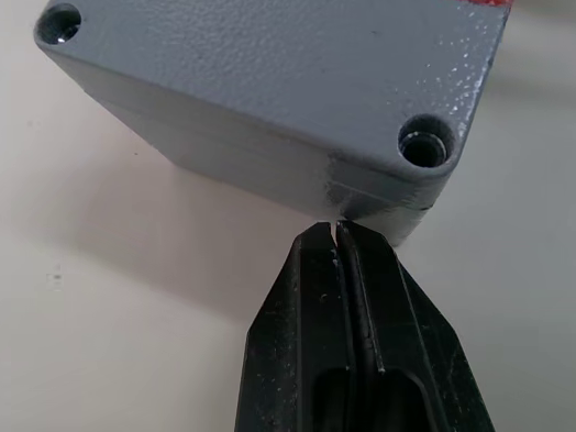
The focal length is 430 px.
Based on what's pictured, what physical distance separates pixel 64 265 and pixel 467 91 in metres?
0.108

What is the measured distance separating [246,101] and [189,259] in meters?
0.063

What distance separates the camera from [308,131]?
0.200 feet

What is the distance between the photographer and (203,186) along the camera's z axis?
12.0cm

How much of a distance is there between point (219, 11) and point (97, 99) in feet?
0.110

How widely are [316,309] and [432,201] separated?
0.025 meters

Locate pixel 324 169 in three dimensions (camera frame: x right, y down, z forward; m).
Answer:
(0.006, -0.008, 0.070)

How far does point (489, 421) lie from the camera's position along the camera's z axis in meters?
0.055

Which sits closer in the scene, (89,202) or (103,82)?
(103,82)

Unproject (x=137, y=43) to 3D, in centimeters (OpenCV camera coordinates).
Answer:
(-2.3, -2.6, 6.5)

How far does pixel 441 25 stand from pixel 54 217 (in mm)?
111

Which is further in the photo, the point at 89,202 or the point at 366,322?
the point at 89,202

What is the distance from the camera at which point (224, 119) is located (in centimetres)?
6.6

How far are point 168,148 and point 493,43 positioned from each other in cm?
6.9

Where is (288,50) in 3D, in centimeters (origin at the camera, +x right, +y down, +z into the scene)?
(0.0, -2.5, 6.3)

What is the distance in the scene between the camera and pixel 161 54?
0.065 meters

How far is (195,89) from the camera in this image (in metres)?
0.063

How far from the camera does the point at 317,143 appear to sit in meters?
0.062

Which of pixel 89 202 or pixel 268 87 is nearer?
pixel 268 87

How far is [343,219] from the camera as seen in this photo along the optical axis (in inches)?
3.67

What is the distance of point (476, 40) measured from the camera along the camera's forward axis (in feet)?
0.203
